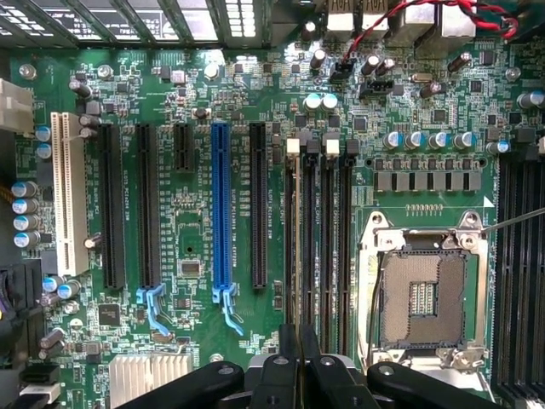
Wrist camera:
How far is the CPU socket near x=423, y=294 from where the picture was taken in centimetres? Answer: approx. 19.6 centimeters
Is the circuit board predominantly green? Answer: Yes, it is green.
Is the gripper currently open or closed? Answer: The gripper is closed.
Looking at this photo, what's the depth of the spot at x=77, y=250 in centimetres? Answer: approx. 17.9 centimeters
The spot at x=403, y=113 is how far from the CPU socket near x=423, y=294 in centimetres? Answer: approx. 10.6 centimeters
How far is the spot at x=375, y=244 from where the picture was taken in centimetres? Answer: approx. 19.4 centimeters
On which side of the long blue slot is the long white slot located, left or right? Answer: Left
